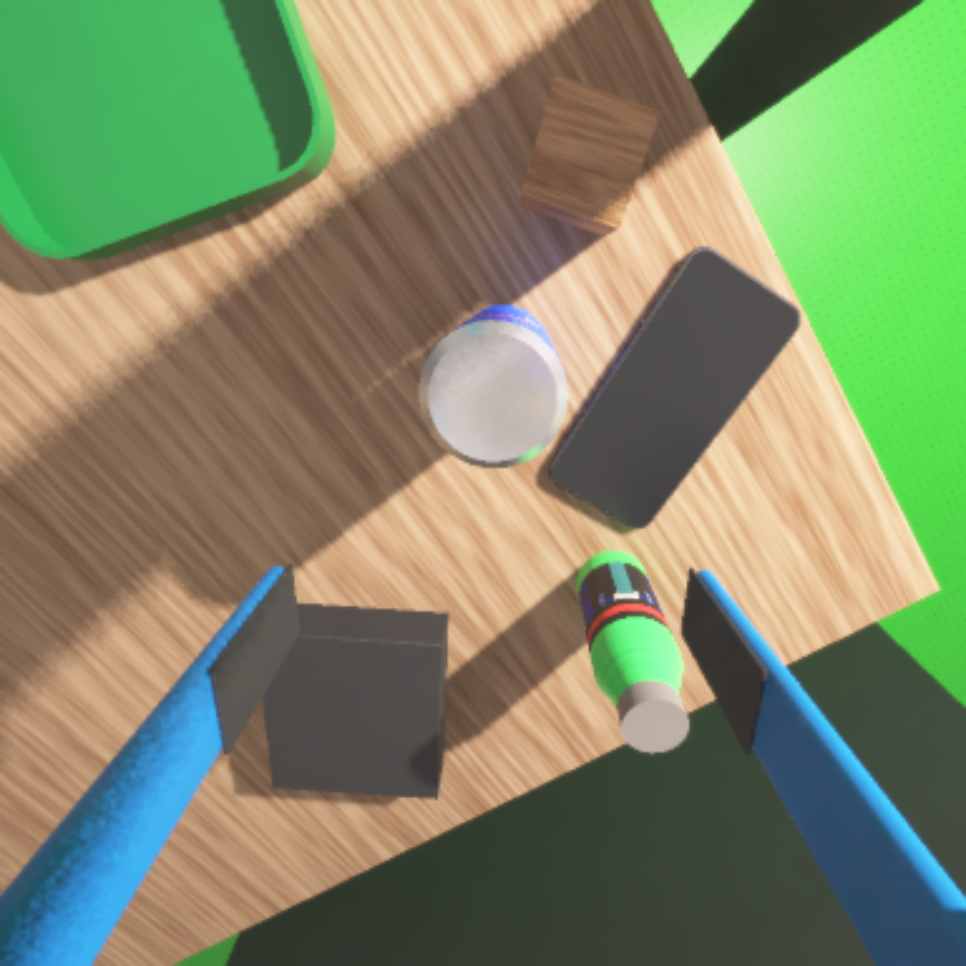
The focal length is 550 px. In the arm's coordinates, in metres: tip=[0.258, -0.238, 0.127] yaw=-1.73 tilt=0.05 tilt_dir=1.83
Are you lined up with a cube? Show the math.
Cube: pixel (587, 157)
Where the gripper would land: (507, 429)
Gap right in the image ~ 0.034 m
Gap up in the image ~ 0.136 m
Image right, in the arm's axes = (cos(yaw), sin(yaw)) = (cos(-1.73), sin(-1.73)) = (-0.159, -0.987)
Image up, in the arm's axes = (-sin(yaw), cos(yaw)) = (0.987, -0.159)
Move = gap right * image right + gap up * image up = 0.034 * (-0.159, -0.987) + 0.136 * (0.987, -0.159) = (0.129, -0.055) m
New position = tip + move = (0.258, -0.238) + (0.129, -0.055) = (0.387, -0.293) m
Length of the move = sqrt(0.129**2 + (-0.055)**2) = 0.140 m
Lined up (within 0.02 m)? 0.140 >= 0.02, so no
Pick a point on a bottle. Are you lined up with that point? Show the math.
Bottle: pixel (632, 650)
Where the gripper would land: (507, 429)
Gap right in the image ~ 0.064 m
Gap up in the image ~ -0.084 m
Image right, in the arm's axes = (cos(yaw), sin(yaw)) = (cos(-1.73), sin(-1.73)) = (-0.159, -0.987)
Image up, in the arm's axes = (-sin(yaw), cos(yaw)) = (0.987, -0.159)
Move = gap right * image right + gap up * image up = 0.064 * (-0.159, -0.987) + (-0.084) * (0.987, -0.159) = (-0.093, -0.050) m
New position = tip + move = (0.258, -0.238) + (-0.093, -0.050) = (0.165, -0.288) m
Length of the move = sqrt((-0.093)**2 + (-0.050)**2) = 0.106 m
Lined up (within 0.02 m)? 0.106 >= 0.02, so no
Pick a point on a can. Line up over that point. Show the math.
Can: pixel (494, 388)
Where the gripper would land: (507, 429)
Gap right in the image ~ -0.002 m
Gap up in the image ~ 0.049 m
Image right, in the arm's axes = (cos(yaw), sin(yaw)) = (cos(-1.73), sin(-1.73)) = (-0.159, -0.987)
Image up, in the arm's axes = (-sin(yaw), cos(yaw)) = (0.987, -0.159)
Move = gap right * image right + gap up * image up = -0.002 * (-0.159, -0.987) + 0.049 * (0.987, -0.159) = (0.049, -0.006) m
New position = tip + move = (0.258, -0.238) + (0.049, -0.006) = (0.307, -0.244) m
Length of the move = sqrt(0.049**2 + (-0.006)**2) = 0.049 m
Already lined up (within 0.02 m)? 0.049 >= 0.02, so no
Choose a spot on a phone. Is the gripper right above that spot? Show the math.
Phone: pixel (672, 388)
Where the gripper would land: (507, 429)
Gap right in the image ~ 0.094 m
Gap up in the image ~ 0.028 m
Image right, in the arm's axes = (cos(yaw), sin(yaw)) = (cos(-1.73), sin(-1.73)) = (-0.159, -0.987)
Image up, in the arm's axes = (-sin(yaw), cos(yaw)) = (0.987, -0.159)
Move = gap right * image right + gap up * image up = 0.094 * (-0.159, -0.987) + 0.028 * (0.987, -0.159) = (0.013, -0.097) m
New position = tip + move = (0.258, -0.238) + (0.013, -0.097) = (0.271, -0.335) m
Length of the move = sqrt(0.013**2 + (-0.097)**2) = 0.098 m
Lined up (within 0.02 m)? 0.098 >= 0.02, so no
